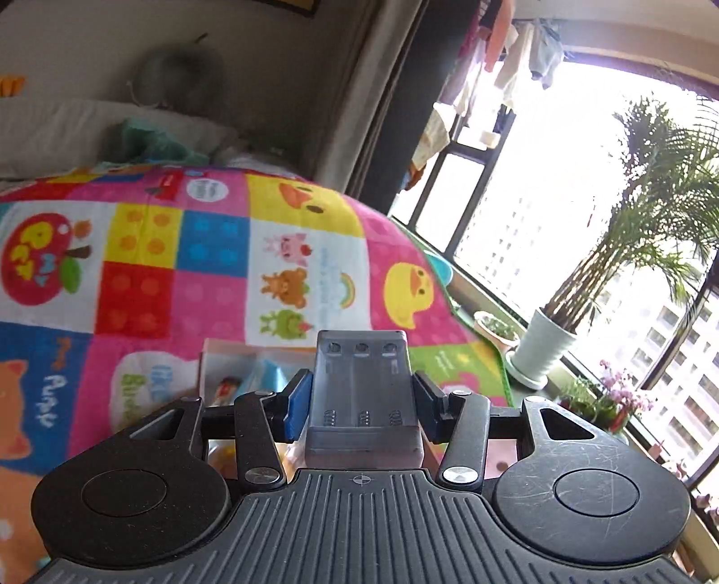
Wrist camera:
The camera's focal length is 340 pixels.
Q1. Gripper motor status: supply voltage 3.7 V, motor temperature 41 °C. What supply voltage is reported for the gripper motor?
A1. The reported supply voltage is 3.7 V.

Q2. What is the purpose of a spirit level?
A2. A spirit level is used to check whether a surface is perfectly horizontal or vertical.

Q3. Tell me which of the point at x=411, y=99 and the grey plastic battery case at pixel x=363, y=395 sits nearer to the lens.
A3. the grey plastic battery case at pixel x=363, y=395

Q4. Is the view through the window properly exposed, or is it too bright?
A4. The view through the window is too bright, with much of it washed out to white.

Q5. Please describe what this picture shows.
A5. The picture shows a black gripper holding a grey plastic battery case in front of a colourful, cartoon-patterned cover, with potted plants beside a bright window on the right.

